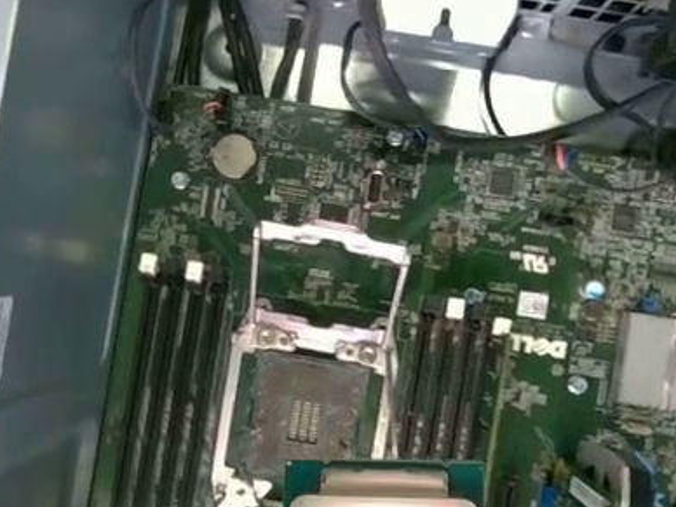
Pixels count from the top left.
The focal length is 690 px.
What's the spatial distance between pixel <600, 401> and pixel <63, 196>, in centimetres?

24.4 cm.

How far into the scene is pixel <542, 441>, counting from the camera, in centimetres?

31.3 cm.

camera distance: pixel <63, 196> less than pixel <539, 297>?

Yes.

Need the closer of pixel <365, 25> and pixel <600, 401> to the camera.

Pixel <365, 25>.

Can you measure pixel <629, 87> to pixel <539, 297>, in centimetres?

11.3 cm.

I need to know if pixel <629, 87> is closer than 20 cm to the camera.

No.

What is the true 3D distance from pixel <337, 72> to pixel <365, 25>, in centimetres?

8.5 cm.

